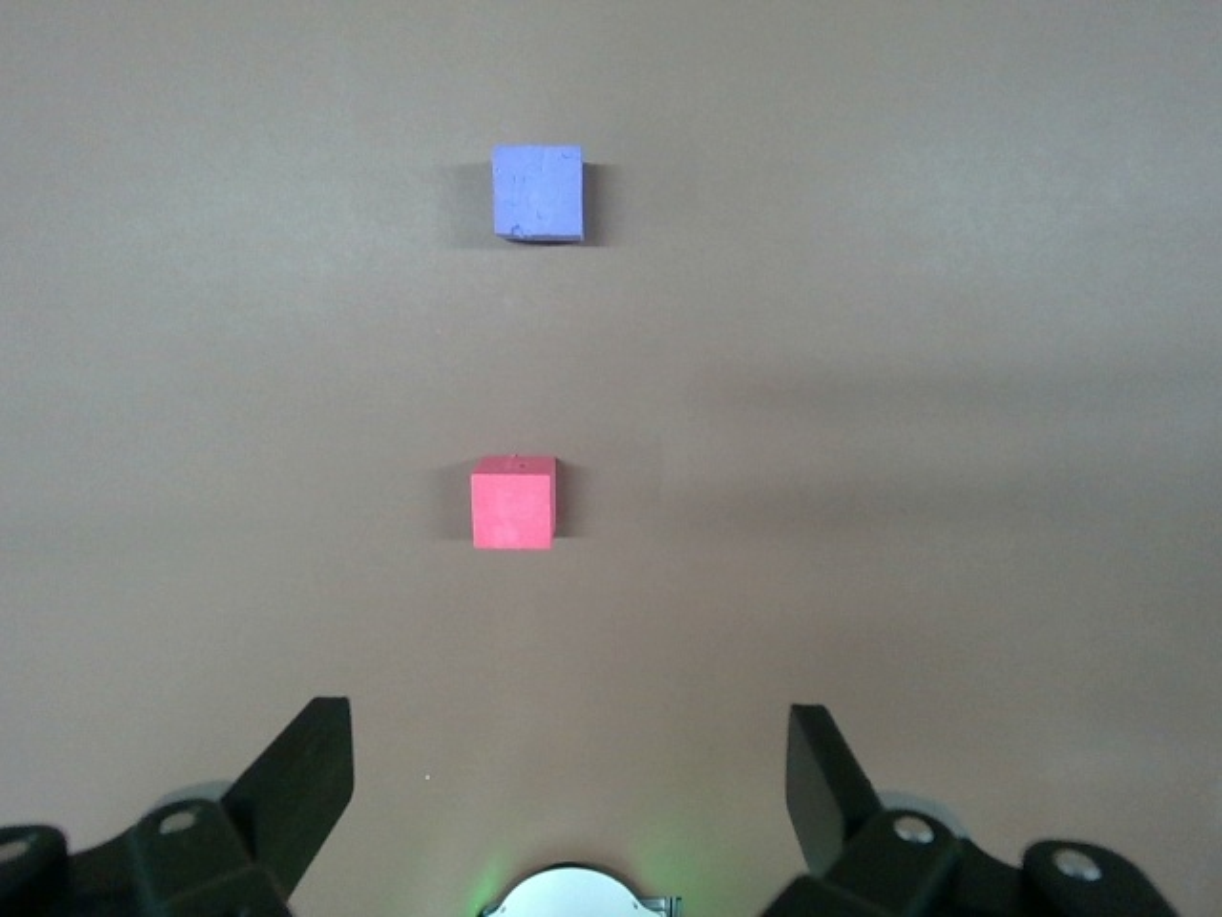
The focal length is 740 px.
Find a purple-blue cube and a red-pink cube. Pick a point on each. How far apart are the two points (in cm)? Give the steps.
Purple-blue cube: at (537, 180), depth ≈ 50.8 cm
Red-pink cube: at (510, 486), depth ≈ 55.8 cm
Gap in the image plane ≈ 21.3 cm
Depth gap = 55.8 - 50.8 = 5.0 cm
Distance = √(gap in the image plane² + depth gap²) = √(21.3² + 5.0²) = 21.9 cm
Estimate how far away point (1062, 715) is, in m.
0.68
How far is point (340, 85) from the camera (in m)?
0.54
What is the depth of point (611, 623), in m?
0.65
